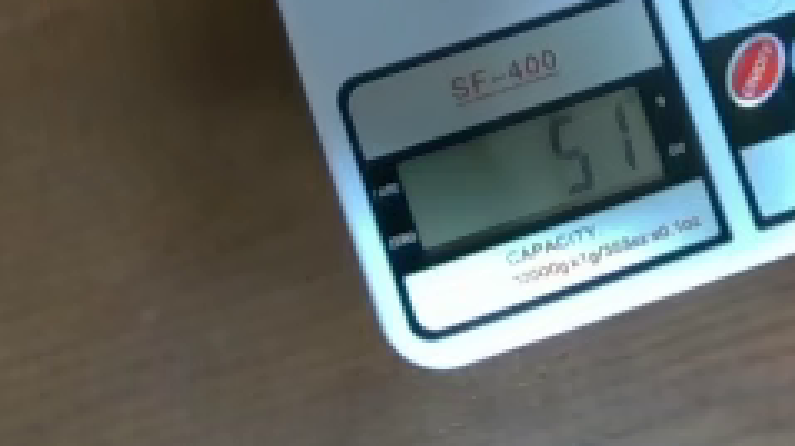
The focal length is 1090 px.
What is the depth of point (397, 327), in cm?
21.7
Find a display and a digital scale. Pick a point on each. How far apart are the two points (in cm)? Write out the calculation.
Display: at (573, 154), depth ≈ 22.0 cm
Digital scale: at (676, 71), depth ≈ 22.2 cm
Gap in the image plane ≈ 2.7 cm
Depth gap = 22.2 - 22.0 = 0.2 cm
Straight-line distance = sqrt(gap in the image plane^2 + depth gap^2) = sqrt(2.7^2 + 0.2^2) = 2.7 cm
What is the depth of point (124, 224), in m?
0.235
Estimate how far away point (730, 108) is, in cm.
22.2
